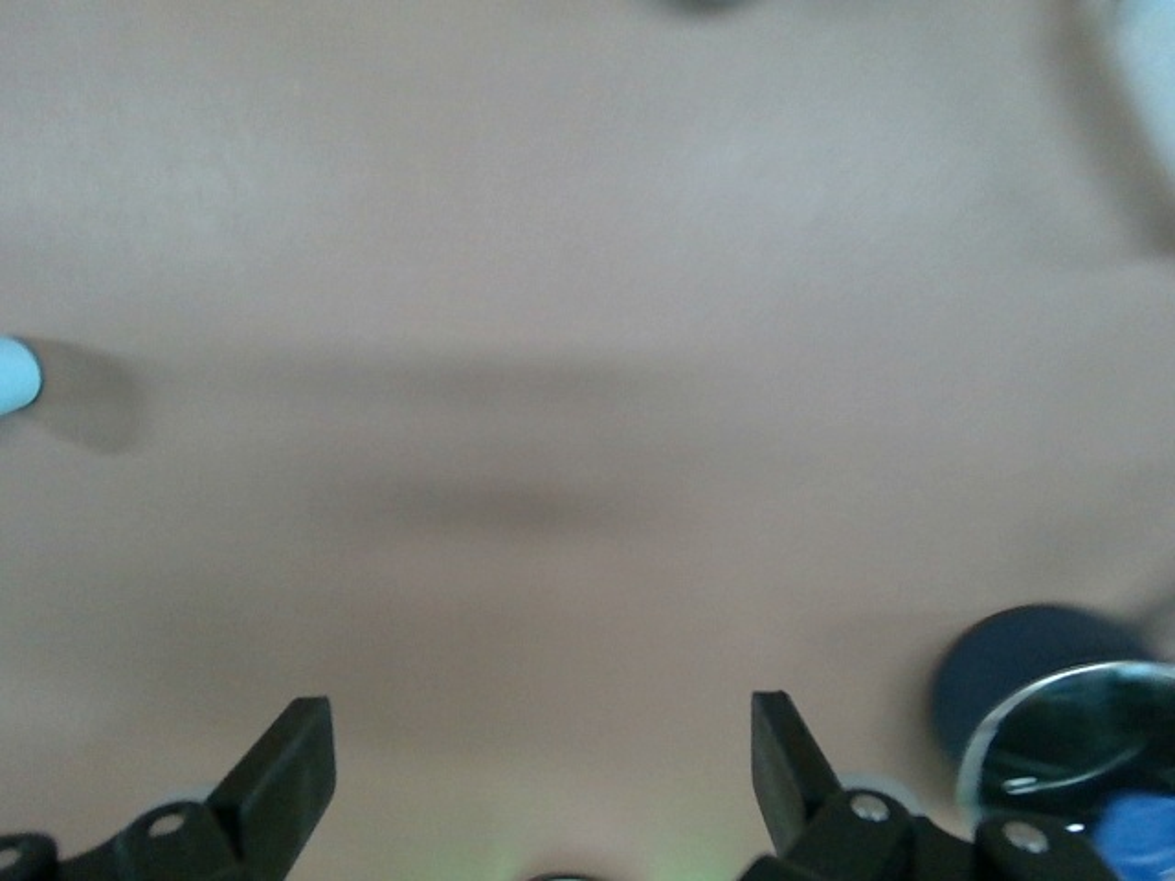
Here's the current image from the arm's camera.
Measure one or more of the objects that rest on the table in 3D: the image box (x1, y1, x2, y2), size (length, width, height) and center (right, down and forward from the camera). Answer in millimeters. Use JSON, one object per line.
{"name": "dark blue round object", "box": [931, 604, 1153, 765], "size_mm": [140, 51, 71], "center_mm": [289, 154, 478]}

